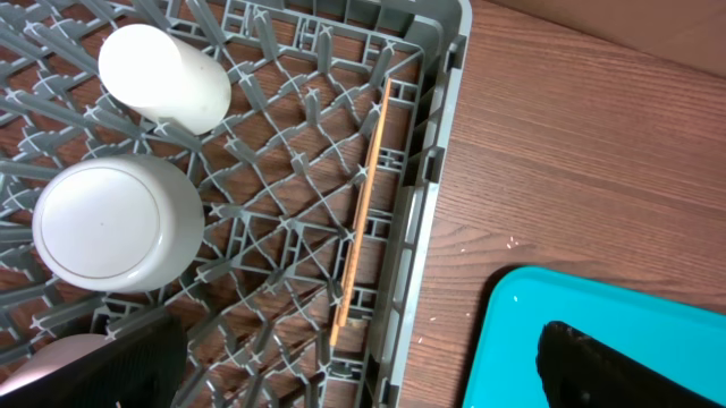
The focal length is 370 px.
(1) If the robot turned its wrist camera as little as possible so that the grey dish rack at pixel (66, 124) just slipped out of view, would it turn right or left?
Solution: right
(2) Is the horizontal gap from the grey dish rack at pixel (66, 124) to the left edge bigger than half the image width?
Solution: no
